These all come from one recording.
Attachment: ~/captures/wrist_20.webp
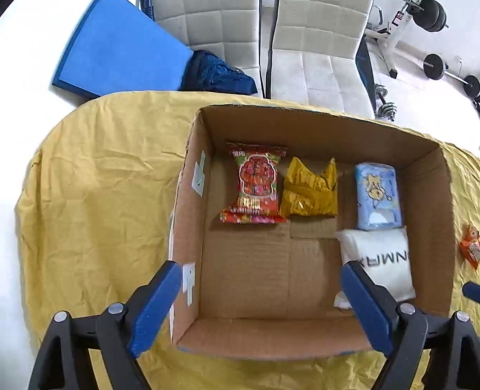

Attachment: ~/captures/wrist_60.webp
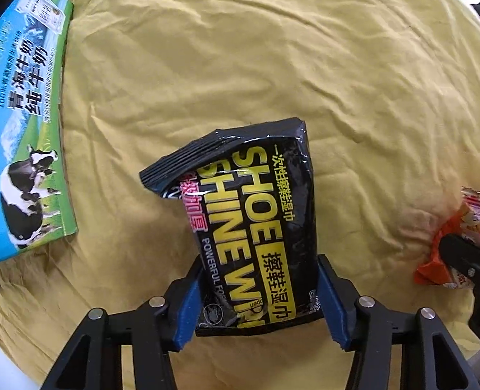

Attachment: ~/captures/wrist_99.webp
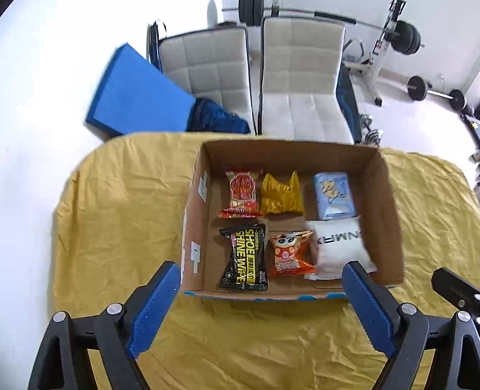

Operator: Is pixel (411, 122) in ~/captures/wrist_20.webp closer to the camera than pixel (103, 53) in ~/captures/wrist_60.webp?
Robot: no
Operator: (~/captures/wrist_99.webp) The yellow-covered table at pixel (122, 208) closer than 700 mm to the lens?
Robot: yes
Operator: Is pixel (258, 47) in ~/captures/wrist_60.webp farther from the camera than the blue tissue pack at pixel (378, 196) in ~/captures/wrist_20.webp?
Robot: no
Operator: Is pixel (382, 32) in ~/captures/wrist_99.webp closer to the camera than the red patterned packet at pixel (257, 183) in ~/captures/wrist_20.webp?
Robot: no
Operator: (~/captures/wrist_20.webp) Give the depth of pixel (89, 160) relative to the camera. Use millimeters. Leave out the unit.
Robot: 320
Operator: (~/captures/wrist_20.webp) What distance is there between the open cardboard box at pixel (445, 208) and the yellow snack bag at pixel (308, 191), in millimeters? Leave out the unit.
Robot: 197
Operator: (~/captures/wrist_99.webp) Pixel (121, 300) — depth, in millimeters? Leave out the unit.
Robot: 351
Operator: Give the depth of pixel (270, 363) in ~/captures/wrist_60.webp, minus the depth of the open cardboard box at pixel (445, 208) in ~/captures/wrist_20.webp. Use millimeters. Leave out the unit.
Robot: -66
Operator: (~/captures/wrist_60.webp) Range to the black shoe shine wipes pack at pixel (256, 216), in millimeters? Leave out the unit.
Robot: 93
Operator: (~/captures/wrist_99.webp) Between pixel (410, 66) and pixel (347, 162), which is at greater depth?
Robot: pixel (410, 66)
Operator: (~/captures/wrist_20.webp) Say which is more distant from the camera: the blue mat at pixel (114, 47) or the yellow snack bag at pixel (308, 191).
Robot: blue mat
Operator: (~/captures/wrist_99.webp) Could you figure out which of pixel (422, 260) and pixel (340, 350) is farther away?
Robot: pixel (422, 260)
